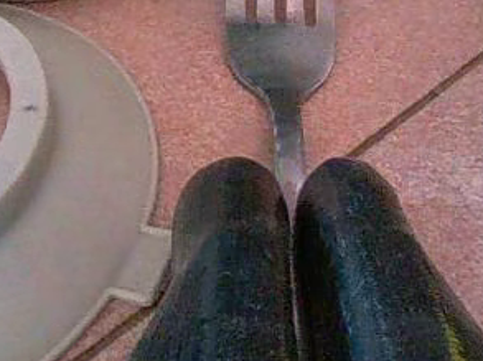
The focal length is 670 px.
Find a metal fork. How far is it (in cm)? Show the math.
Pixel: (281, 53)
Endpoints: (226, 16), (333, 16)
Span in the image = 333 - 226 = 107 px
True span ≈ 2.4 cm
Distance = focal length × true span / span in the image = 670 × 2.4 / 107 = 15.0 cm
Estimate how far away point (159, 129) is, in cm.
12.6
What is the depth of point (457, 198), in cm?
12.1
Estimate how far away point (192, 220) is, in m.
0.094
